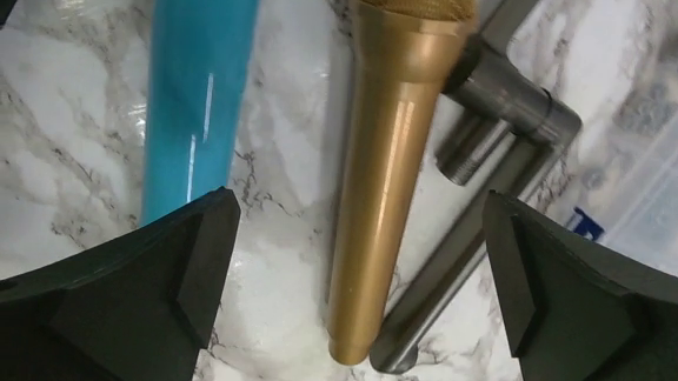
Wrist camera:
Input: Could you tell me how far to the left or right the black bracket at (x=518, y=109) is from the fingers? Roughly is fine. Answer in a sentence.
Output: It's 7 centimeters to the right.
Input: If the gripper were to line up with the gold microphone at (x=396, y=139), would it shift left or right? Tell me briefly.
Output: Looks like right.
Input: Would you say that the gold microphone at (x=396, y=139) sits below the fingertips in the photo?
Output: No.
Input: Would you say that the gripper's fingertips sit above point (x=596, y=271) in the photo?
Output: Yes.
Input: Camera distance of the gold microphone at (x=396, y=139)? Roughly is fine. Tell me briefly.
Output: Looks like 19 centimeters.
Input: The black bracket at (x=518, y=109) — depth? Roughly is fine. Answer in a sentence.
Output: It's 22 centimeters away.
